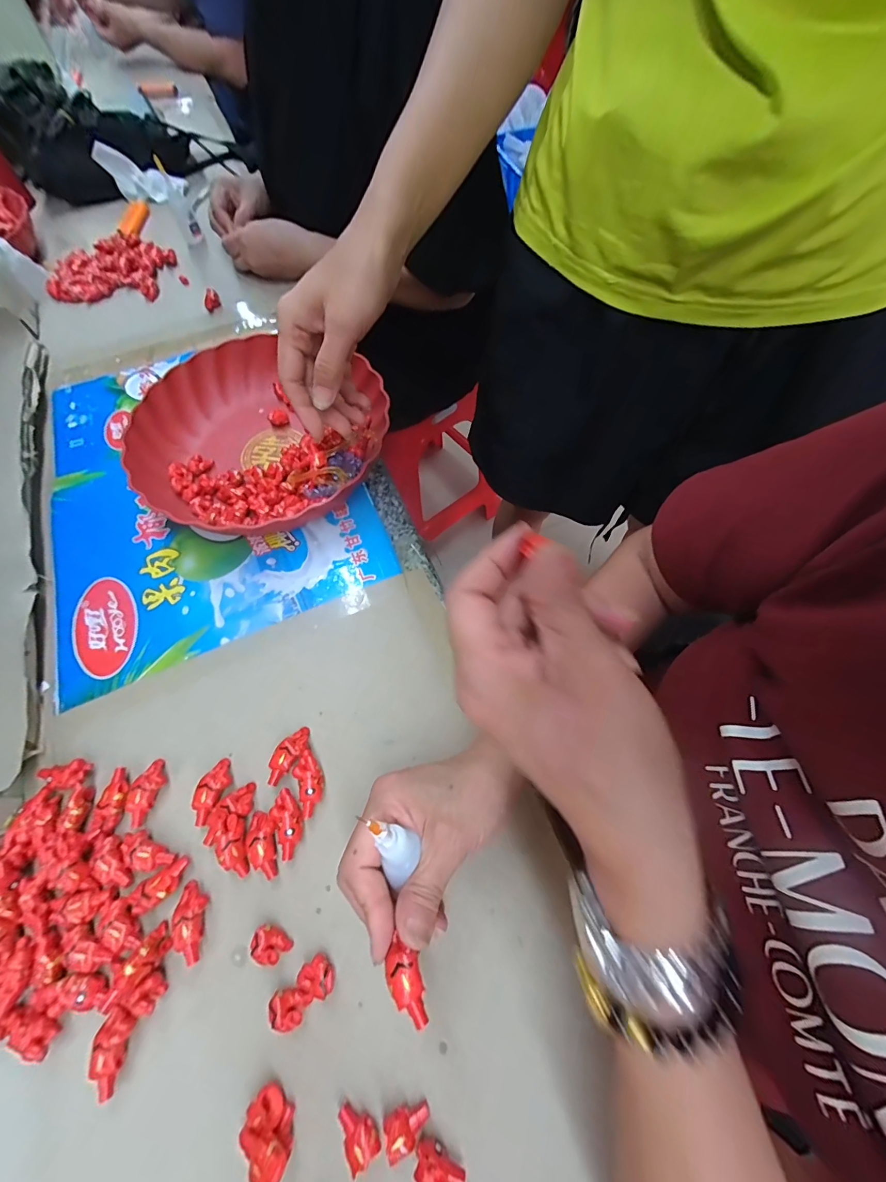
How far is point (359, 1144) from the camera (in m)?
0.214
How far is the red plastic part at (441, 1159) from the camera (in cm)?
21.5
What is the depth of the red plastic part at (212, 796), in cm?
29.4
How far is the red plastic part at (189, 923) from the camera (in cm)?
26.1
